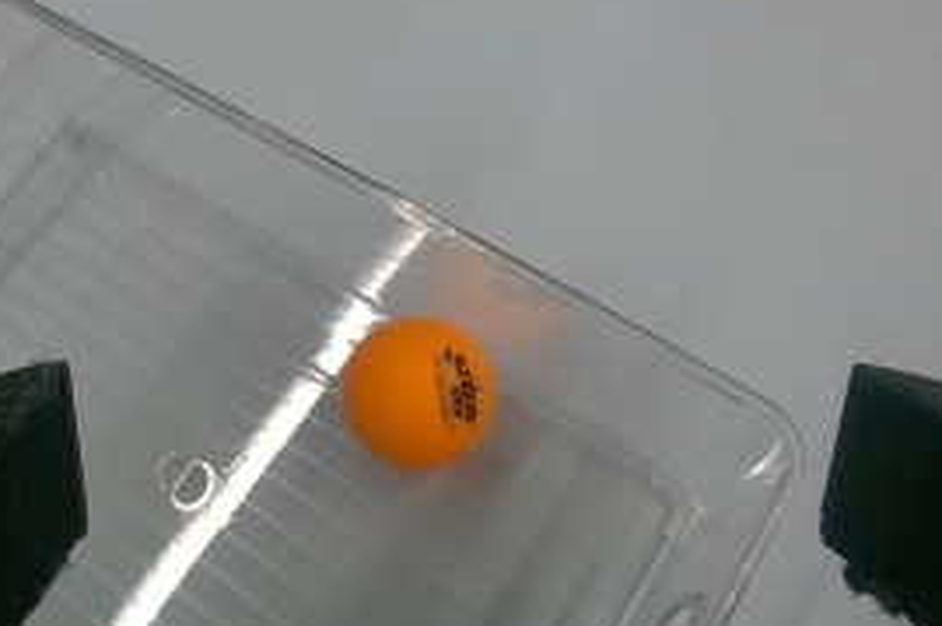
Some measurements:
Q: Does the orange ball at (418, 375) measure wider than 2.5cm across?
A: Yes
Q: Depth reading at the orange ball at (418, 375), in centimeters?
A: Approx. 19.0cm
